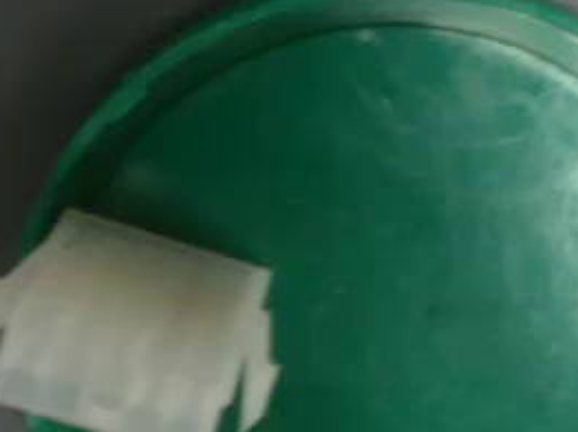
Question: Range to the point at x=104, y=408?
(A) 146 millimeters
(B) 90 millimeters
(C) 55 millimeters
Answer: (A)

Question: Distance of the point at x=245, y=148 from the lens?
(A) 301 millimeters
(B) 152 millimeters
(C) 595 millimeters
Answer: (B)

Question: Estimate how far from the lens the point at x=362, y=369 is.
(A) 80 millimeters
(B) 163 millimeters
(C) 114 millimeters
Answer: (B)

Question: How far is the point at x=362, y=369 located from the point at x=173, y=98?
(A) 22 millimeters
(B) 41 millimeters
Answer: (B)

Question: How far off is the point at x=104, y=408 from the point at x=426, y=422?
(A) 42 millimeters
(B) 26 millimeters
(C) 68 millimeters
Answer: (A)

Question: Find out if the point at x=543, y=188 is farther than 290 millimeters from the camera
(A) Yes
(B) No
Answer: (B)

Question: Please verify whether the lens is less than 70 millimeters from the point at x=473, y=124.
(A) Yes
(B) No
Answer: (B)

